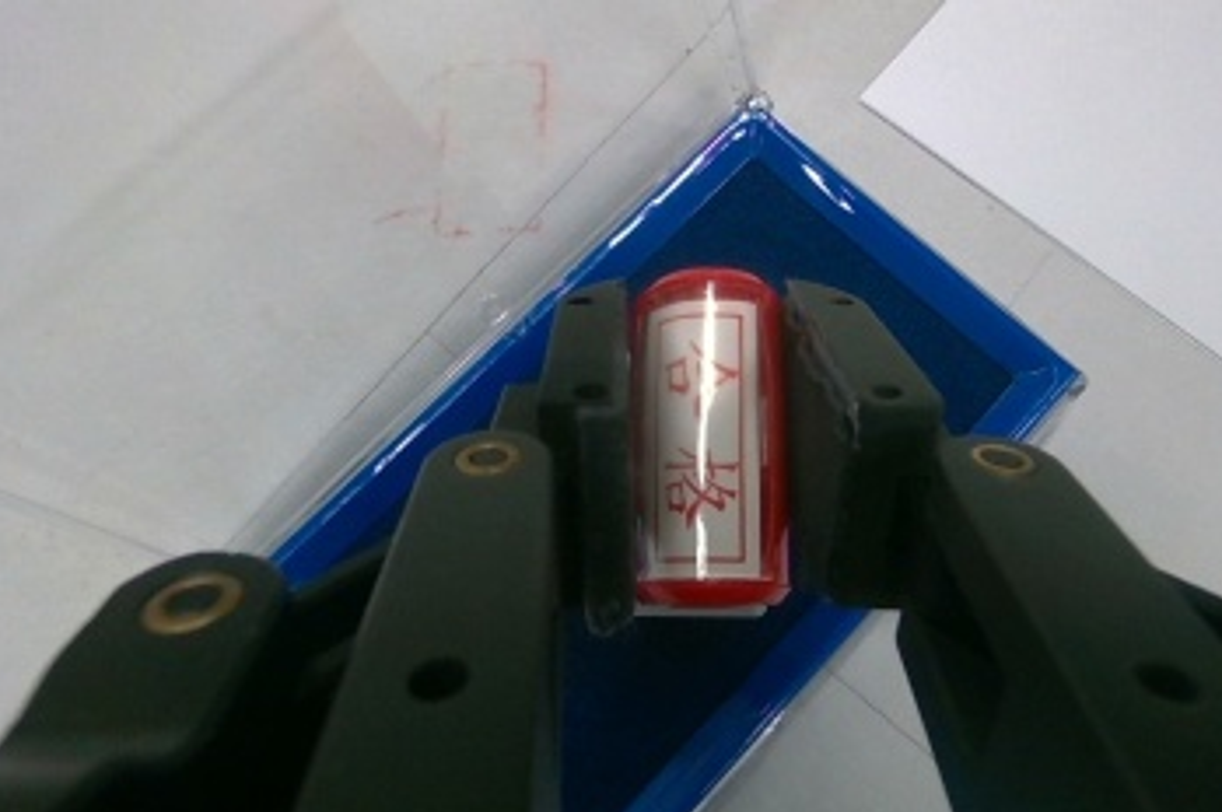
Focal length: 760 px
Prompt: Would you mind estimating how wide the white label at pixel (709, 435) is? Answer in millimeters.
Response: 15 millimeters

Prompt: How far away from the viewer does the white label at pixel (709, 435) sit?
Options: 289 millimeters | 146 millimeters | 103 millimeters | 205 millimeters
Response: 103 millimeters

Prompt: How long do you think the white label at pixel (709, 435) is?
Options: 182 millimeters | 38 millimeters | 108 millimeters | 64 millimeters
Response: 38 millimeters

